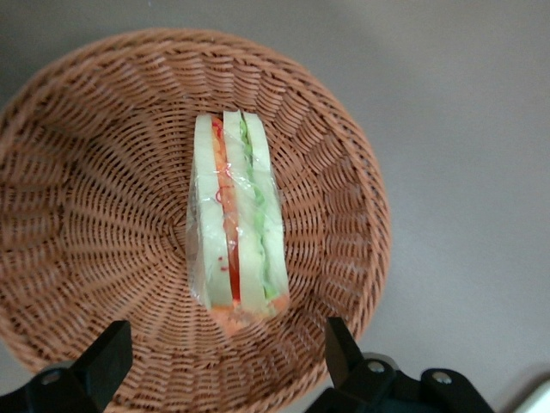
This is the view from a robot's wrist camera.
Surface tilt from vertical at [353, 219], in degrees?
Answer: 24
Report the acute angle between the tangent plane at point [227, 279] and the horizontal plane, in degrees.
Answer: 6
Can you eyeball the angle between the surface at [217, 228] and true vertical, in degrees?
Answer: 67
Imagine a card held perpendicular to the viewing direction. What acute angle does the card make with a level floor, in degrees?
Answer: 10
